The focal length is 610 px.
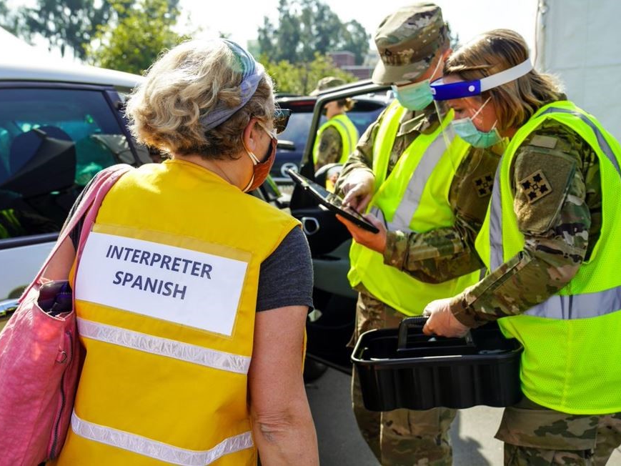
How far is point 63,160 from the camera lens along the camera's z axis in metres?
2.46

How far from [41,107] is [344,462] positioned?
222cm

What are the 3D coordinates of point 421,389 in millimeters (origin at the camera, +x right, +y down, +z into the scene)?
(350, 493, 1911)

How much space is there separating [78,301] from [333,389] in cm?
293

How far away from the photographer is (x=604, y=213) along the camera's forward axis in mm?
1608

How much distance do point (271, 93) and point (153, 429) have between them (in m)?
0.77

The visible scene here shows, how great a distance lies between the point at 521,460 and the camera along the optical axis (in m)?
1.86

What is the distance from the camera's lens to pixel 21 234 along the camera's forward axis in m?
2.22

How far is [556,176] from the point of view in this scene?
5.10 ft

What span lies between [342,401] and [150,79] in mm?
2921

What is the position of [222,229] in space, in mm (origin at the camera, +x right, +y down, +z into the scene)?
(-178, -8, 1237)

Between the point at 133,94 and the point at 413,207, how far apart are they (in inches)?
46.6

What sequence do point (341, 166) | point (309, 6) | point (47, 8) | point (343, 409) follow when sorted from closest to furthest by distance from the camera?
1. point (341, 166)
2. point (343, 409)
3. point (47, 8)
4. point (309, 6)

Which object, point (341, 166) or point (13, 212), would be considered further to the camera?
point (341, 166)

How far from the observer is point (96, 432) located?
1.27m

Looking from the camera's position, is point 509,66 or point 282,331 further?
point 509,66

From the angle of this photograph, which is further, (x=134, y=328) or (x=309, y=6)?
(x=309, y=6)

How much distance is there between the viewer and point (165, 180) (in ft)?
4.32

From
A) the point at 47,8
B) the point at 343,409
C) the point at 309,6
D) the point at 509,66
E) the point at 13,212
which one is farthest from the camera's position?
the point at 309,6

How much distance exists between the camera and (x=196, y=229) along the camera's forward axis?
124cm

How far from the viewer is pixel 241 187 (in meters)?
1.42

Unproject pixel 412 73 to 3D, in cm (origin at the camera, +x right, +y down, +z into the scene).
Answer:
(39, -62, 235)

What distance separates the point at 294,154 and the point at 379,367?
5.46m
